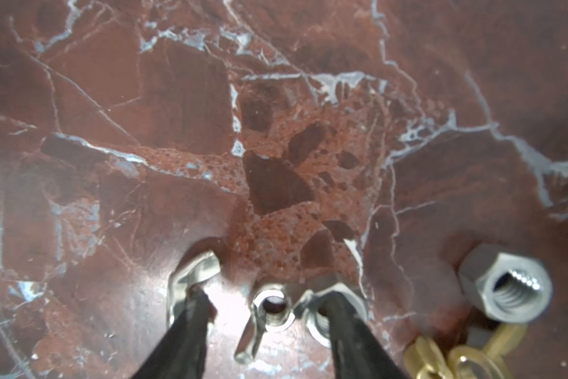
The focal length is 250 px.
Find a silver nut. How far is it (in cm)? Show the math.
Pixel: (504, 279)
Opposite edges: (491, 318), (516, 254)
Span in the image = sqrt((516 - 491)**2 + (318 - 254)**2) = 69 px
Physical span ~ 2.4 cm
Distance = focal length * physical span / span in the image = 250 * 2.4 / 69 = 8.7 cm
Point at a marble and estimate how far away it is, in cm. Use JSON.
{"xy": [311, 108], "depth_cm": 10.0}
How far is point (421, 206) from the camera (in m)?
0.10
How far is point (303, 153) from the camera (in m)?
0.10
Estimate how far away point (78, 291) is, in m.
0.12
